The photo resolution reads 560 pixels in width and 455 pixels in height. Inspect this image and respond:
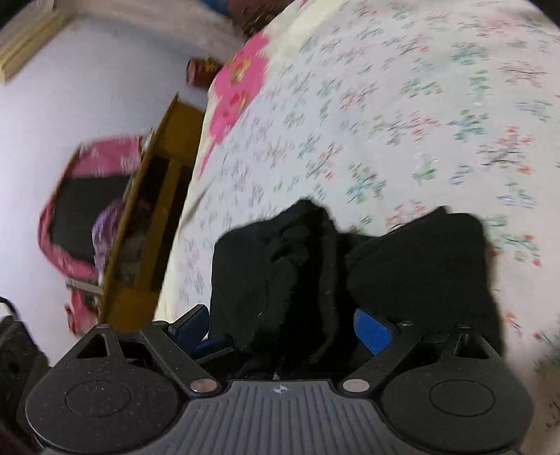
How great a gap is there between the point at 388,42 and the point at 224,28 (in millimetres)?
1872

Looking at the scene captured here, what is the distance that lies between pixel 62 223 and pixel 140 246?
21.20 inches

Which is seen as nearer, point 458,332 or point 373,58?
point 458,332

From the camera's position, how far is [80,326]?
925 mm

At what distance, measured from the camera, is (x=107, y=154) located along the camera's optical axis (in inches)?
46.19

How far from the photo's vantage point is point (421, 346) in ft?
0.24

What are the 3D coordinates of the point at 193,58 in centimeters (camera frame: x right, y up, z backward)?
(-74.0, 156.7, -164.8)

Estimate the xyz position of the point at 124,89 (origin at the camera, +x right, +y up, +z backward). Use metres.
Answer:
(-1.149, 1.135, -1.362)

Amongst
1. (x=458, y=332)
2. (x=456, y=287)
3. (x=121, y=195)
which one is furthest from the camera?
(x=121, y=195)

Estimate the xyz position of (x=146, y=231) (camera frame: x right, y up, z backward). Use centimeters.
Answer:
(-58.3, 6.2, -100.4)

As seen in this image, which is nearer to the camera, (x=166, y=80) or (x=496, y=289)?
(x=496, y=289)

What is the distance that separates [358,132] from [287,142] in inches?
5.51

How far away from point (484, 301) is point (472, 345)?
62mm

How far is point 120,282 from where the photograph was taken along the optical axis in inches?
34.91

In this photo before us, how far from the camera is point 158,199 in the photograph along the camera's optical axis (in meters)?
1.02

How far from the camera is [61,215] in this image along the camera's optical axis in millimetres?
970

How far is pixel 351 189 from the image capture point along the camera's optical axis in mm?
256

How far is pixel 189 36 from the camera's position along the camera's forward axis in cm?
142.2

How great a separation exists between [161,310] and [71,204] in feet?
3.21

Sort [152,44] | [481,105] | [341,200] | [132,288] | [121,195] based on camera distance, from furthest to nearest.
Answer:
[152,44] > [121,195] > [132,288] > [341,200] > [481,105]

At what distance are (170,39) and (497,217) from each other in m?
2.64

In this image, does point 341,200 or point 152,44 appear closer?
point 341,200

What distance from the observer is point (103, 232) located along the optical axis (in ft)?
3.03
